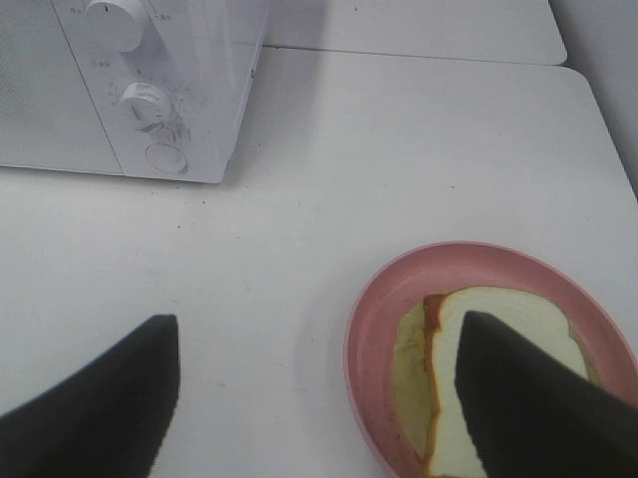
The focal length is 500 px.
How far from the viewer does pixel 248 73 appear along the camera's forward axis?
53.6cm

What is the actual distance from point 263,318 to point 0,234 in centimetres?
24.9

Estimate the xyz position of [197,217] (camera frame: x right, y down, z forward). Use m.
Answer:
(-0.112, -0.002, 0.461)

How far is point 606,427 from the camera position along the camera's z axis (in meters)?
0.071

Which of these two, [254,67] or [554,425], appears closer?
[554,425]

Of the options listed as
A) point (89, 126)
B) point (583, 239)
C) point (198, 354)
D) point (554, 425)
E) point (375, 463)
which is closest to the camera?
point (554, 425)

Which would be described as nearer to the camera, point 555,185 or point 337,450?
point 337,450

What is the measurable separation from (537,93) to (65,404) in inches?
24.24

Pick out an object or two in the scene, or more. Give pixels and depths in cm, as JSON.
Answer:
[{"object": "pink plate", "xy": [371, 300], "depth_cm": 38.9}]

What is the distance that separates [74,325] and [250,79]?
305mm

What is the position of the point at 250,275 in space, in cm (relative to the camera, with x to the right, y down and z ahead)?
(-5.8, 4.8, 42.5)

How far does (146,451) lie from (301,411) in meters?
0.275

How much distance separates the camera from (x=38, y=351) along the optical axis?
0.380m

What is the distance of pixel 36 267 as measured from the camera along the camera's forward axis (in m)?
0.424

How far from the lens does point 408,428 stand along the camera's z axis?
0.337 metres

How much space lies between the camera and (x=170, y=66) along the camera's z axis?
1.191 feet

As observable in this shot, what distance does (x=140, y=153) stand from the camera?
440 mm

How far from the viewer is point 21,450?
65 millimetres
